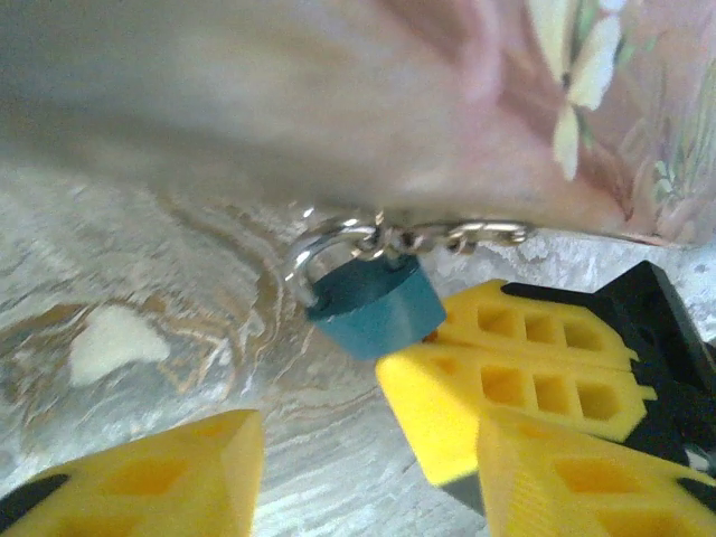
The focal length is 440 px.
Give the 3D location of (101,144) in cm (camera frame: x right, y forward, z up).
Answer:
(-5.6, 9.3, 2.7)

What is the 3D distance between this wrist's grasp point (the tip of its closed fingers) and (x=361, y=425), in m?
0.08

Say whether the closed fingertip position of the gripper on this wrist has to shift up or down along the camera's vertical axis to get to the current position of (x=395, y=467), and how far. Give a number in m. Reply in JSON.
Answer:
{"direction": "down", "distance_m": 0.053}

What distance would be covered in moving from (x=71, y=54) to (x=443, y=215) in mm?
131

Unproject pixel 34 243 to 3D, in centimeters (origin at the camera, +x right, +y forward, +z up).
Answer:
(-6.7, 8.8, 0.5)

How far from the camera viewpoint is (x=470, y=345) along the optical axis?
114 millimetres

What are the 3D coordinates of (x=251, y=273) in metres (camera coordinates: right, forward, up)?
(-0.032, 0.124, -0.001)

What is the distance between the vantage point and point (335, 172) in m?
0.14

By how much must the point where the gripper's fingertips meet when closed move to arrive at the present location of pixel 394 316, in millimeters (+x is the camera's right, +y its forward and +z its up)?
(6, 6, 25)

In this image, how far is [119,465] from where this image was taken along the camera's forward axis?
2.65 inches

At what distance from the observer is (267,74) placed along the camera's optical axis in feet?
0.38

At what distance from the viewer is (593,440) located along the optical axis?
0.07m

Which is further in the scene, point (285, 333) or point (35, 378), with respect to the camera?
point (285, 333)

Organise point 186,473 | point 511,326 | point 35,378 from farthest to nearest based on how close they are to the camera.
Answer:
point 511,326, point 35,378, point 186,473

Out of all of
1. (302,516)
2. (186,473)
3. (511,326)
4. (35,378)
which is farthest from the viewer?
(302,516)

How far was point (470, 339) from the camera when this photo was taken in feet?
0.38

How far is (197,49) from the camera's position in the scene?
10.2cm

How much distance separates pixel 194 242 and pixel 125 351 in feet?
0.10

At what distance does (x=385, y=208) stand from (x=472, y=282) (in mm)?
73

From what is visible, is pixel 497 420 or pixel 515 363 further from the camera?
pixel 515 363

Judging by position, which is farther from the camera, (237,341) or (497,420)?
(237,341)

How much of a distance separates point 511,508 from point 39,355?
99 mm

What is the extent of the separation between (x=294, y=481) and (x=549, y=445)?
108mm

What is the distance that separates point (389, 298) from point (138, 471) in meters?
0.06

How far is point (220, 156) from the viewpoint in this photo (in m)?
0.11

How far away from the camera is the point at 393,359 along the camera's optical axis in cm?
11.2

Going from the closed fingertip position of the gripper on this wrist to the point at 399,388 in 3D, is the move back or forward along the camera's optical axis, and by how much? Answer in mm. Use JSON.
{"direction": "forward", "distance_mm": 22}
